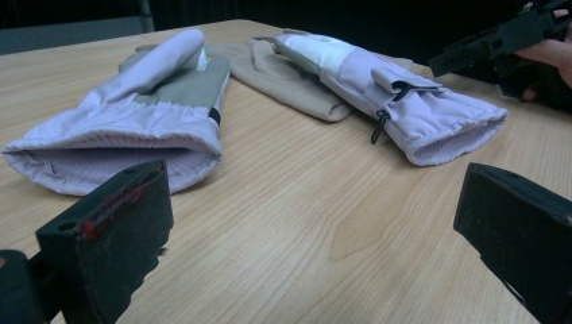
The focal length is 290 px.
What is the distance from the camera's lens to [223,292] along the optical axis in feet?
0.441

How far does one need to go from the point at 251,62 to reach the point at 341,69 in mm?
162

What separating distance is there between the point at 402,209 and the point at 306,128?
111 millimetres

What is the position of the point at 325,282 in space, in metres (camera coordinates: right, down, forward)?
(0.019, 0.058, 0.141)

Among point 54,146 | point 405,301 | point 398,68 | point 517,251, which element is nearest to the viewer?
point 517,251

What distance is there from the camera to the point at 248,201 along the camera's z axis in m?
0.183

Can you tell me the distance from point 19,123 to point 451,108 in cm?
35.0

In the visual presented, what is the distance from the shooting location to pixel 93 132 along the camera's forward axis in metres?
0.163

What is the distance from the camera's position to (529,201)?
65 mm

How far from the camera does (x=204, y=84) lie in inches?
10.38

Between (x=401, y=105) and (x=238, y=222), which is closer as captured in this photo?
(x=238, y=222)

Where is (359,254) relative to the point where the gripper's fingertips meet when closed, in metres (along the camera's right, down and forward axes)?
(0.029, 0.042, 0.042)

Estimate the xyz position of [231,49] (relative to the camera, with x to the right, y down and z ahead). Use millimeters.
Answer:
(-80, -165, 427)

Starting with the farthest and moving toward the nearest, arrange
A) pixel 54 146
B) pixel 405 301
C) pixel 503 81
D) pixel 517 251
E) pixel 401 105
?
pixel 503 81
pixel 401 105
pixel 54 146
pixel 405 301
pixel 517 251

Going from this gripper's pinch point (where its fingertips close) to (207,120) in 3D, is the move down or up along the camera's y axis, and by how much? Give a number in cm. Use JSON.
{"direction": "up", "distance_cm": 3.5}

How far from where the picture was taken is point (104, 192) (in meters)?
0.070

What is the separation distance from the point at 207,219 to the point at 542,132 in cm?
31.5

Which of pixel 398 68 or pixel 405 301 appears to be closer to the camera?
pixel 405 301

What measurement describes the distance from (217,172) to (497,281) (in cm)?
17.3

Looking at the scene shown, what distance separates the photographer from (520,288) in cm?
6.9

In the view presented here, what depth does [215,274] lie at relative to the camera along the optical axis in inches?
5.57

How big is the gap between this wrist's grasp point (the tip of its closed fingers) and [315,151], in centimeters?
12.0

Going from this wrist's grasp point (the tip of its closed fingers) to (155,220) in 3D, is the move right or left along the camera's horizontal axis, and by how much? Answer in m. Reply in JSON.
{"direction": "left", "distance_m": 0.046}

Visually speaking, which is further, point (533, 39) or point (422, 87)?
point (533, 39)

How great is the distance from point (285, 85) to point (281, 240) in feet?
0.714

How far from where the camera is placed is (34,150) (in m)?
0.165

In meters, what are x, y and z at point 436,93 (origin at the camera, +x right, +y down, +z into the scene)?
(0.122, -0.056, 0.237)
